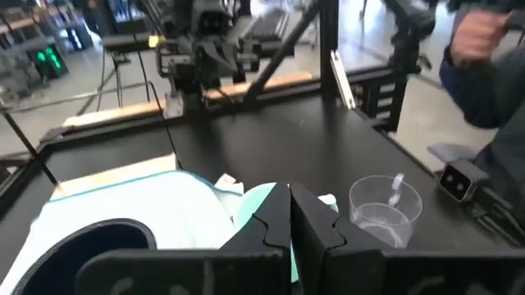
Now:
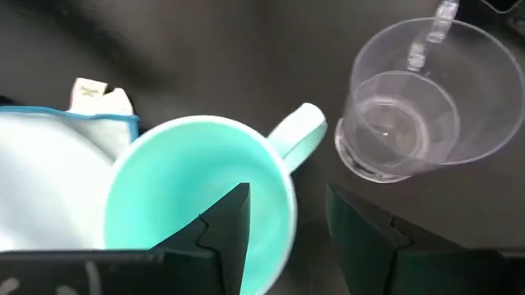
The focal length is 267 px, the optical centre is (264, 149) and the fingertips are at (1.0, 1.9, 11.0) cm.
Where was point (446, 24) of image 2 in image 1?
[398, 182]
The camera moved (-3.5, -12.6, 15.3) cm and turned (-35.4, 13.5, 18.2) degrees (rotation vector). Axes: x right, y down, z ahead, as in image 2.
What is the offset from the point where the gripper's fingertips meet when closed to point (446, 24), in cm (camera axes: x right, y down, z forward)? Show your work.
Same point in image 1: (398, 182)
Lens distortion: small
Without the rotation = (398, 182) rotated by (35.4, -13.5, -18.2) degrees = (317, -28)
Parallax in x = 317 - 446 = -129 px
Pixels from centre = 317 - 264 = 53 px
Depth = (focal length * move right - pixels from centre * move ahead) / parallax = (267 * (-3.5) - 53 * 15.3) / (-129) = (-934.5 - 810.9) / (-129) = -1745.4 / (-129) = 13.5 cm
Right of the camera ≈ 9.4 cm
Down from the camera ≈ -6.5 cm
From the fingertips = (right, down, depth) - fingertips = (9.4, -6.5, 13.5) - (1.0, 1.9, 11.0) = (8.4, -8.4, 2.5) cm
Between the fingers? no
